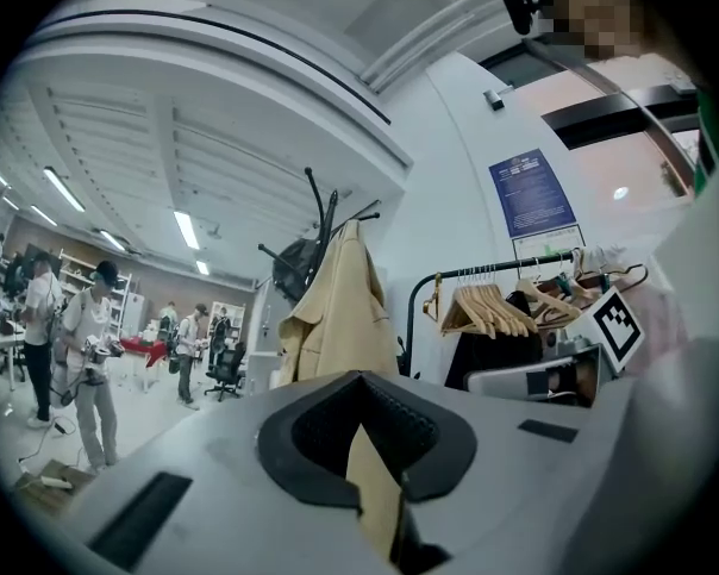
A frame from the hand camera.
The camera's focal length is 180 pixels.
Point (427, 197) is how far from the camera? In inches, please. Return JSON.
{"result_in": 42.9}
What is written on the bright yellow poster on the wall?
The poster is blue, not yellow.
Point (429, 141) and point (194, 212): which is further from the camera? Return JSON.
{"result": "point (194, 212)"}
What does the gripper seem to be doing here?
It seems to be handling a tan garment, perhaps to hang it up.
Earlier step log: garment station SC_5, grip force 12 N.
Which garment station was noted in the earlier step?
The garment station noted was SC_5.
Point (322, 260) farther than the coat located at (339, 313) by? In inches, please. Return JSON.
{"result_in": 9.7}
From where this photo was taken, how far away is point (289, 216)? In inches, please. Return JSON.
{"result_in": 82.5}
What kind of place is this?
It is a large indoor workshop or lab with white walls and strip lights on the ceiling.
